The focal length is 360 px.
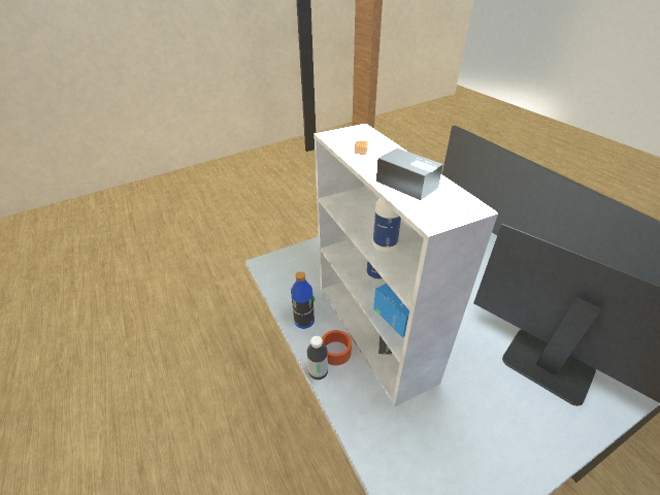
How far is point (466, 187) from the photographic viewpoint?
64.05 inches

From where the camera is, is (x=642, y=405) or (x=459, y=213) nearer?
(x=459, y=213)

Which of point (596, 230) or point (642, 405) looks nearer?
point (642, 405)

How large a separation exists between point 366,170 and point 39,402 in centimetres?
218.2

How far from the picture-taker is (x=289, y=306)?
4.159 feet

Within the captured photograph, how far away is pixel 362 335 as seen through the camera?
1.155 meters

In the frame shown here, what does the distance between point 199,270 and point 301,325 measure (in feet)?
5.656

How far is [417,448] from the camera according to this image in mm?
907

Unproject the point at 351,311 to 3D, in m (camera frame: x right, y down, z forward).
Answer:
(0.071, 0.218, 1.231)

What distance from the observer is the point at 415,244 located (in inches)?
35.41

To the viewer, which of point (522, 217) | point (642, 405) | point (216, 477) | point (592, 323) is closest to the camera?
point (592, 323)

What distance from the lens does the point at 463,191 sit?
2.383 feet

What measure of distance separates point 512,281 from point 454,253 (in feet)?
1.474

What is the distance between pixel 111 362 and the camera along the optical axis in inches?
82.26

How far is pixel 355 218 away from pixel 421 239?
7.39 inches

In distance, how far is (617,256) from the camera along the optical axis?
114.8 centimetres

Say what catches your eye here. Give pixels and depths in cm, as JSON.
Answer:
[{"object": "box", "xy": [408, 173], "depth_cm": 69.0}, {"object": "bottle", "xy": [318, 359], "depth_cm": 98.7}, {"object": "monitor", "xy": [572, 317], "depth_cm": 91.8}]

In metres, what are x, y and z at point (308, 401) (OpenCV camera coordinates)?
(-0.110, 0.801, 1.894)
